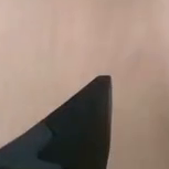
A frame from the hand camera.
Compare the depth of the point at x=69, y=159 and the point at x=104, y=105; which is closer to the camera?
point at x=69, y=159
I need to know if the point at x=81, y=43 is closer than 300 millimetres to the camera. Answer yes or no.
yes
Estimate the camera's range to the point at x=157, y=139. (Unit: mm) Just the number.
141
